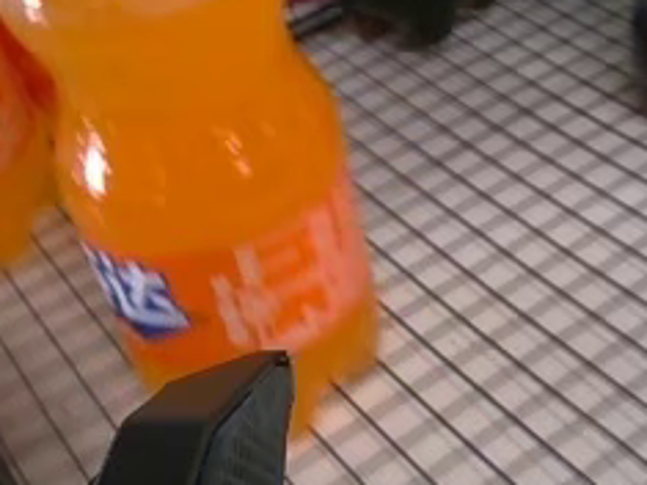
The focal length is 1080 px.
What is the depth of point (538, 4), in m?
0.401
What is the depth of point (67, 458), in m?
0.271
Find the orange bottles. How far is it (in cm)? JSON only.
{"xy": [166, 133], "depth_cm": 21.0}
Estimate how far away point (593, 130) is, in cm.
34.0
